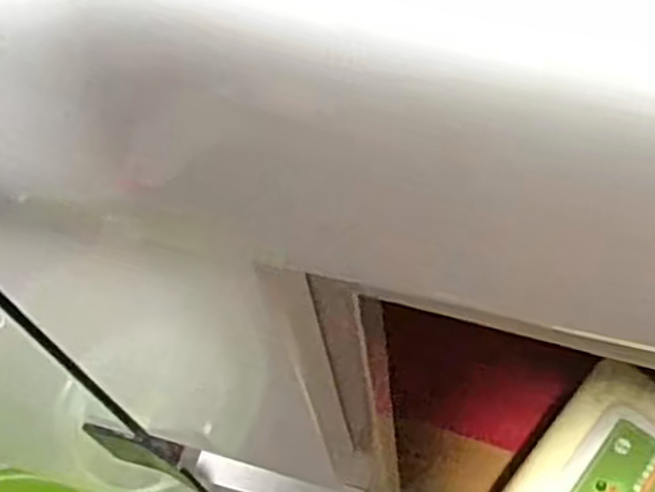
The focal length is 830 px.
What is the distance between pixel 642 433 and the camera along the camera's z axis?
0.479m

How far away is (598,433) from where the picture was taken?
0.483 meters

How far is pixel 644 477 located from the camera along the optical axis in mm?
465

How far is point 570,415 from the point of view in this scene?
0.496 m

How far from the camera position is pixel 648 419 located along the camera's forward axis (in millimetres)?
485

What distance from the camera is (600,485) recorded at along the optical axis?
0.468m
